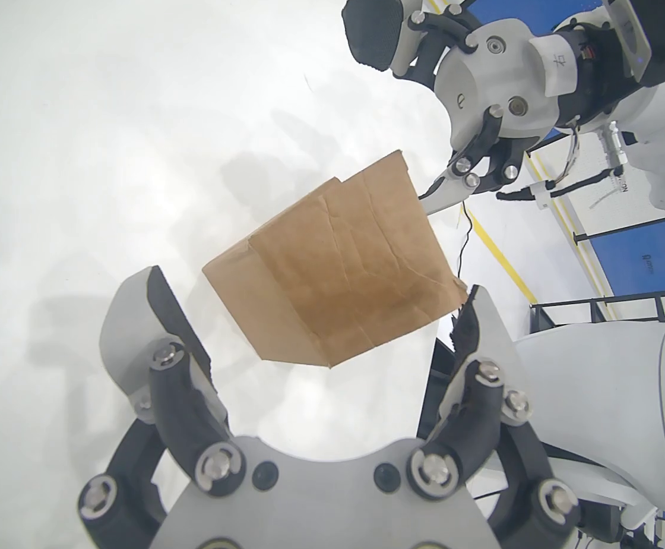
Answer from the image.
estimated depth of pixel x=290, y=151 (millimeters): 262
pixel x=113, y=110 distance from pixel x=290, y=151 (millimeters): 136
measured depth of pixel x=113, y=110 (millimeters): 172
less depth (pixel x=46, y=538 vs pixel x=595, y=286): pixel x=46, y=538
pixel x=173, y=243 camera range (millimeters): 184
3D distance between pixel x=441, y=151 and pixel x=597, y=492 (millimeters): 520
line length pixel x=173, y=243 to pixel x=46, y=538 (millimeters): 169
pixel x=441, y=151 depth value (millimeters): 465
